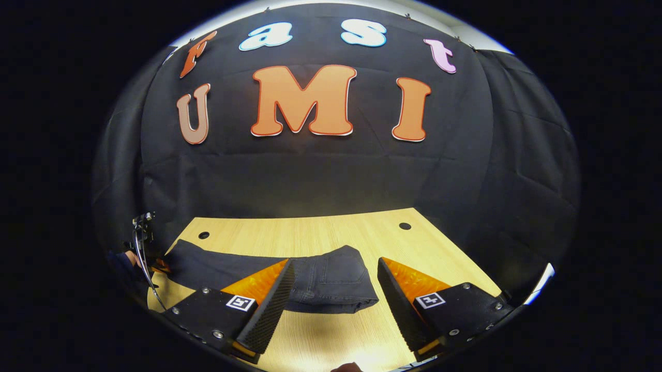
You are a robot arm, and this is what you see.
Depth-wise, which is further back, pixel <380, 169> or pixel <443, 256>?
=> pixel <380, 169>
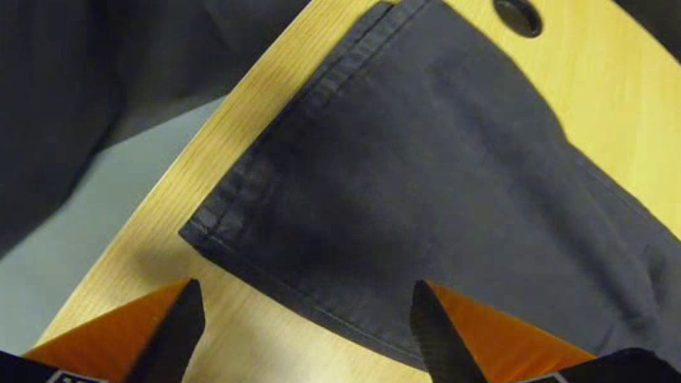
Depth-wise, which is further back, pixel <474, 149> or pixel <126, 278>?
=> pixel <474, 149>
